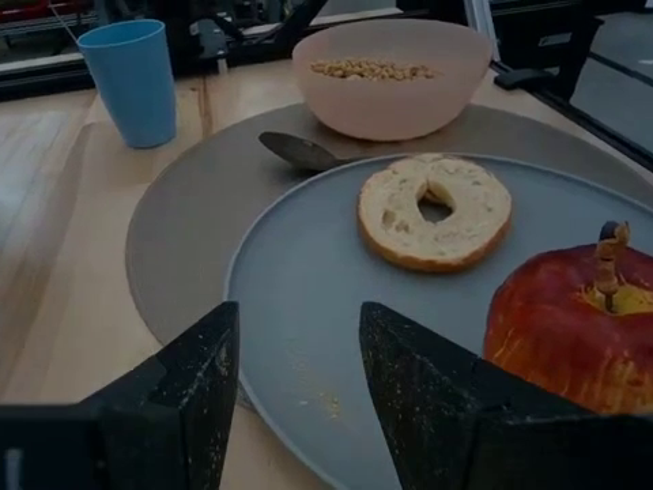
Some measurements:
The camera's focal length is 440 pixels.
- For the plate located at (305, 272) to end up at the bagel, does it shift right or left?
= right
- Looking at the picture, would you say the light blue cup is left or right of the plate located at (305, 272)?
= left
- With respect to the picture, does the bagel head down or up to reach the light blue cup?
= up
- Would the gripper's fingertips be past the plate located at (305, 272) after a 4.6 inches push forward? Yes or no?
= No
